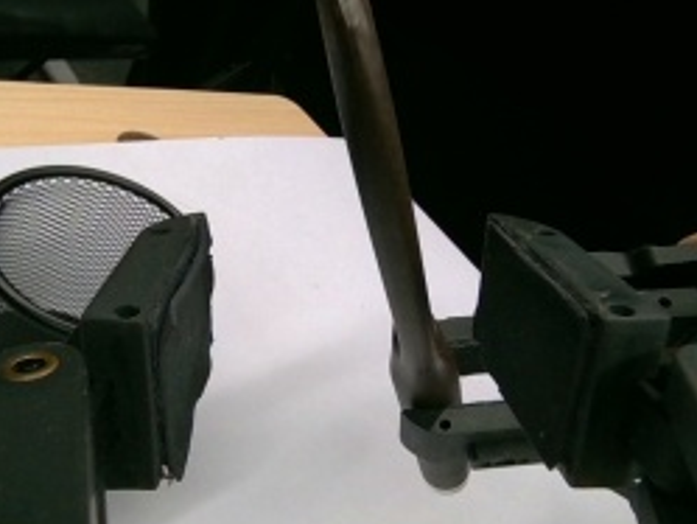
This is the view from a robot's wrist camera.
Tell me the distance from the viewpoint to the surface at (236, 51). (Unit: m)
Approximately 1.510 m.
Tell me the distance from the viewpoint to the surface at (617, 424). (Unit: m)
Approximately 0.082 m.
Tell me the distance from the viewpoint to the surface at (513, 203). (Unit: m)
Approximately 1.230 m.
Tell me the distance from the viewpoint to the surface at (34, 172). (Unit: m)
Approximately 0.229 m.
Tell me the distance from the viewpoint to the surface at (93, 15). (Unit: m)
Approximately 0.984 m.
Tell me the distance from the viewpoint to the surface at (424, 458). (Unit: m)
Approximately 0.173 m.
